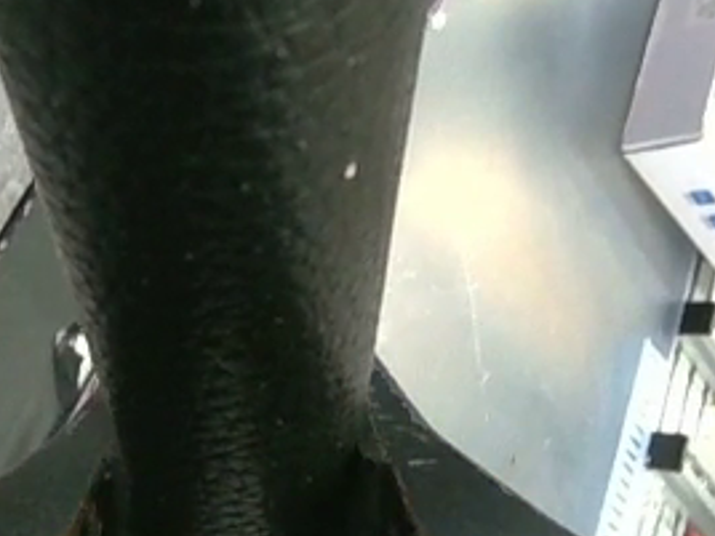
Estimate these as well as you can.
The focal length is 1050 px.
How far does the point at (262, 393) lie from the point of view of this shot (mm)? Close to 81 mm.
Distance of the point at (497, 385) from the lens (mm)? Close to 628 mm.
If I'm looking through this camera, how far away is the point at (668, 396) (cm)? Looks like 79.5 cm.
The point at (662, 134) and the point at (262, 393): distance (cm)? Around 70.0 cm, point to point.
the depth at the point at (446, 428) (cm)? 58.8 cm, roughly.
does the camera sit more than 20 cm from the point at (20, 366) yep
